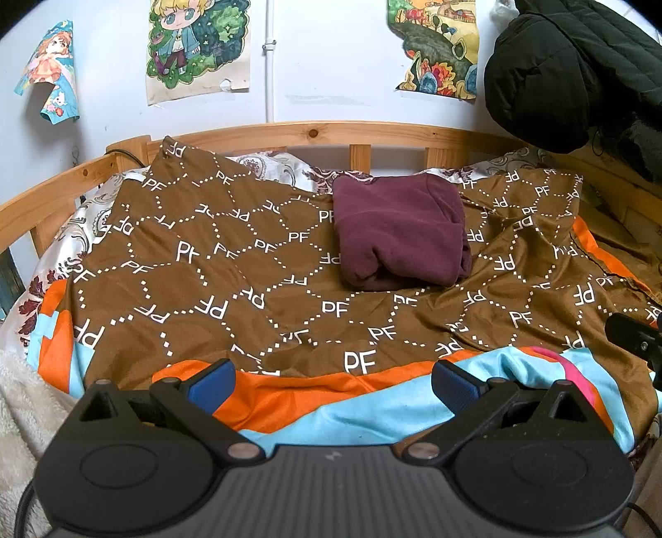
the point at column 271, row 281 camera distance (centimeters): 38.2
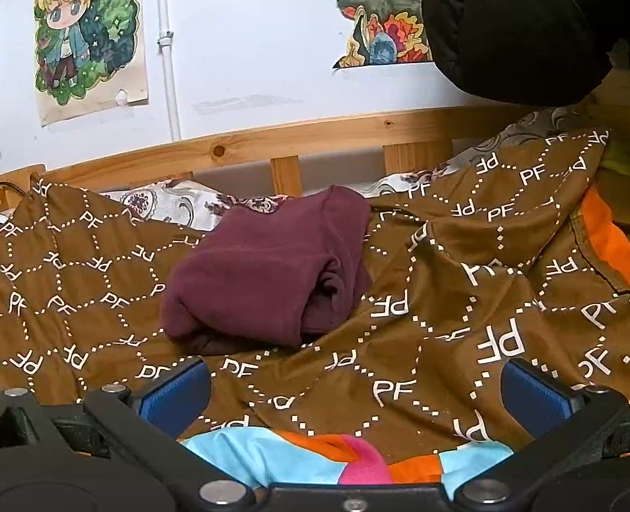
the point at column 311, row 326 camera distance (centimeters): 39.0
